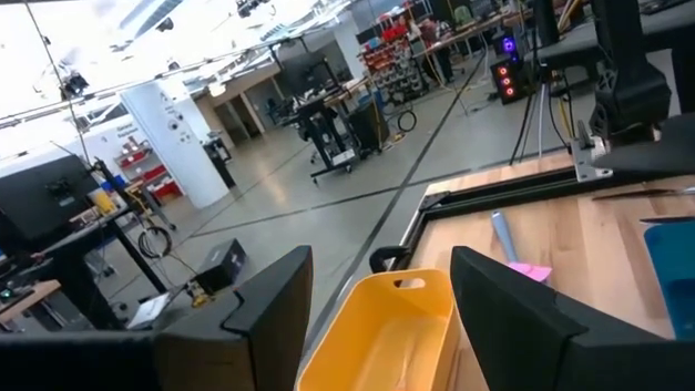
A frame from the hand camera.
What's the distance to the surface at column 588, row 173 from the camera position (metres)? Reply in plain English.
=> The distance from the camera to the surface at column 588, row 173 is 0.60 meters.
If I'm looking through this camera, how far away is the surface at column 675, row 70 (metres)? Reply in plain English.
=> The depth at the surface at column 675, row 70 is 0.77 meters.
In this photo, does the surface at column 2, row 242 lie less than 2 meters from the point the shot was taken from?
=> no
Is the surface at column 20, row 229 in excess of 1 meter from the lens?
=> yes
